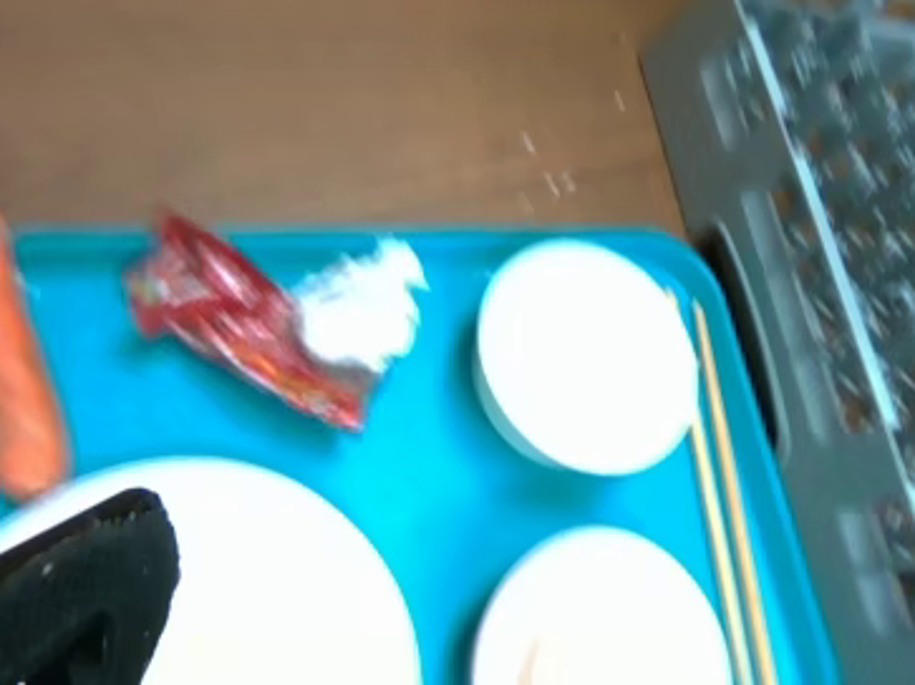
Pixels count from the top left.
- Determine whether the carrot seen at column 23, row 429 is within 18 in of the end-effector fingertips. Yes or no?
- yes
